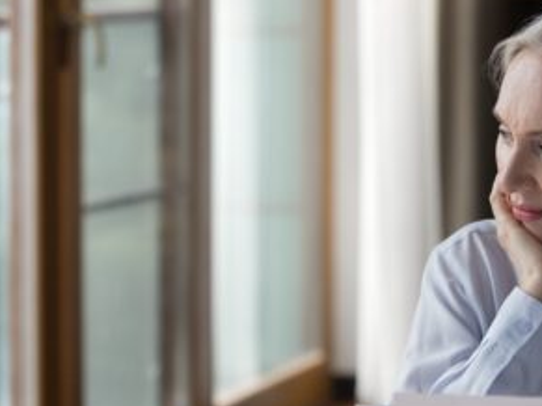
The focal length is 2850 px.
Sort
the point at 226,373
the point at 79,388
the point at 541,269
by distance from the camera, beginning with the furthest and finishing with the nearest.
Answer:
the point at 226,373, the point at 79,388, the point at 541,269

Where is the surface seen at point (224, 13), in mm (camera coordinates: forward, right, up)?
(7880, -128, 522)

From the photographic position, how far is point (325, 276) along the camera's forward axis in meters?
9.26

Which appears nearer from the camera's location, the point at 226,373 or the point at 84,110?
the point at 84,110

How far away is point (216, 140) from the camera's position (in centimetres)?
789

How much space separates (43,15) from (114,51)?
55 cm

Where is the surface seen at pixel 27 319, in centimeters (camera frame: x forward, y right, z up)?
(629, -54, -26)

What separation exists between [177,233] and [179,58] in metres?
0.45

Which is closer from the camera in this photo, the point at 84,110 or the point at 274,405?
the point at 84,110

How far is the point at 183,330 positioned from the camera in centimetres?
740

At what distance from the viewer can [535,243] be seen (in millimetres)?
3280

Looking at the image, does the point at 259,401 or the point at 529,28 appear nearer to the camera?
the point at 529,28

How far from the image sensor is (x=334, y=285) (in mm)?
9310

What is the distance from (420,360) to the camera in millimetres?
3287

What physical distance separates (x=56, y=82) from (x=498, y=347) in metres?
3.25

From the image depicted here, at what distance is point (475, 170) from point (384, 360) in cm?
75

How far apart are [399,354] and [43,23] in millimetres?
2580

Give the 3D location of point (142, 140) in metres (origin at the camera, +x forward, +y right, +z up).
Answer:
(7.02, -0.32, 0.15)

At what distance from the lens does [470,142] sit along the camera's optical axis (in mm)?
8759

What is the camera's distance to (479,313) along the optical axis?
3.34 meters

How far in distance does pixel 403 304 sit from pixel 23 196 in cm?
243

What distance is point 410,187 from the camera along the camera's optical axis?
843cm

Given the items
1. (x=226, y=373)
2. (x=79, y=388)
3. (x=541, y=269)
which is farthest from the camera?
(x=226, y=373)
